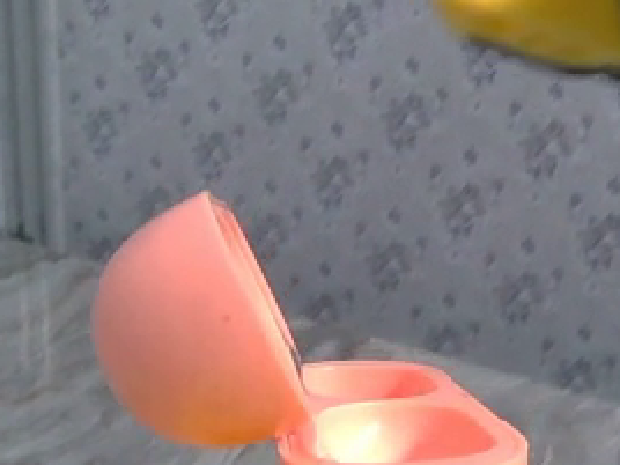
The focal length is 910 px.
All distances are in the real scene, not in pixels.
The spot at pixel <135, 126> from the spot at pixel <549, 366>, distance? No need to be exact. Write numbers in words. -> Forty-three centimetres.
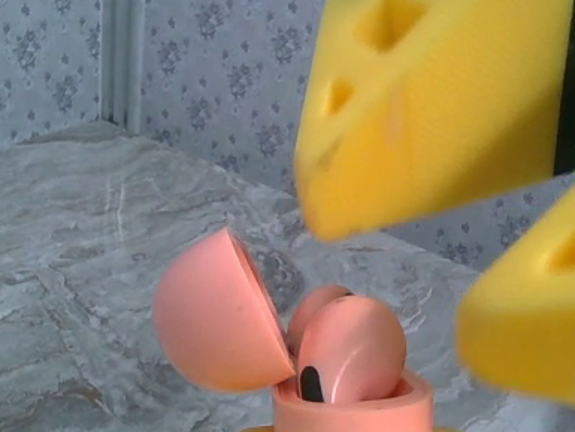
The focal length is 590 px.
The spot at pixel <357, 289> from the spot at pixel <351, 45>, distance? No need to be exact. Write numbers in words. -> Fifty-one centimetres.
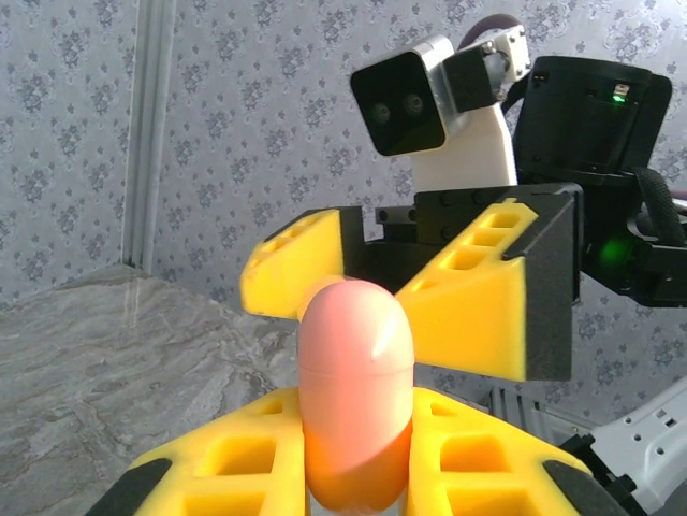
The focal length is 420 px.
The pink case @ <354, 376> from the spot at pixel <223, 224>, distance? No need to be exact. Write numbers in words. -> Seventy-seven centimetres.
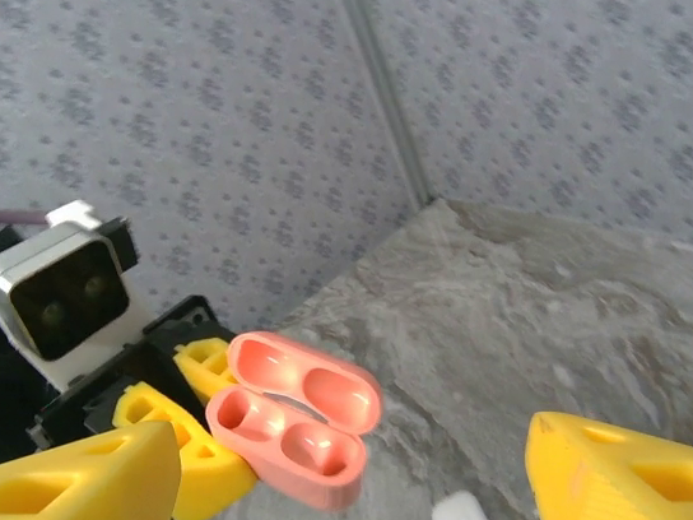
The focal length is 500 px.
The spot at pixel <446, 189> from the case @ <292, 435>, distance? No need to be exact. Write numbers in words. -> Eighty-five centimetres.
